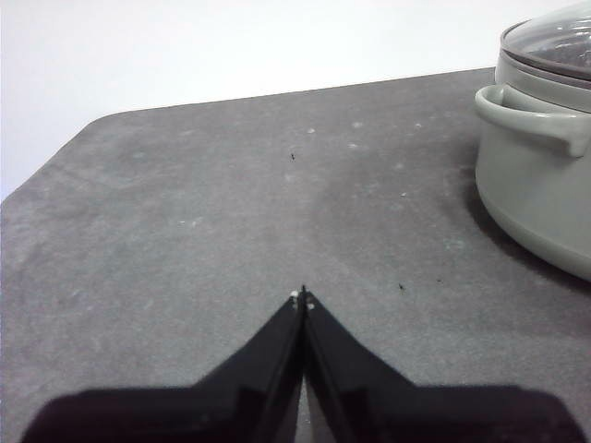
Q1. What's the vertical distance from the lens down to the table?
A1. 21 cm

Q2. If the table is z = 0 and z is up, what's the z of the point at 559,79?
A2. 14 cm

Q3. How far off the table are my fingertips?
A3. 12 cm

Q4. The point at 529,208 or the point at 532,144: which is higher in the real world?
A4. the point at 532,144

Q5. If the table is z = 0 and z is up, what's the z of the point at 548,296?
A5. 0 cm

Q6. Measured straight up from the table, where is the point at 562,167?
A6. 9 cm

